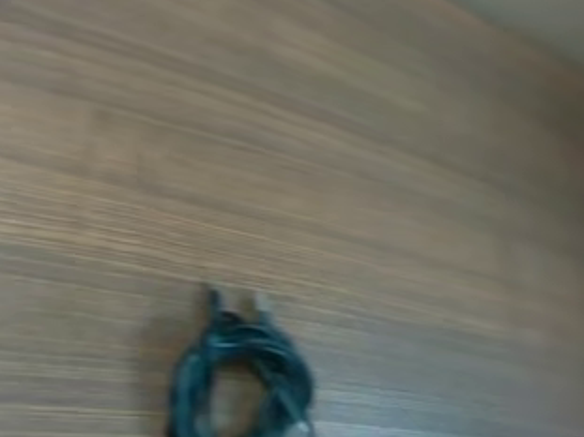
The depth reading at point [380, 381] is 16.4 inches.
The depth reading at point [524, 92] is 27.1 inches.
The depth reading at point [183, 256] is 14.6 inches.
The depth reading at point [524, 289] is 21.6 inches.
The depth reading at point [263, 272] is 15.7 inches.
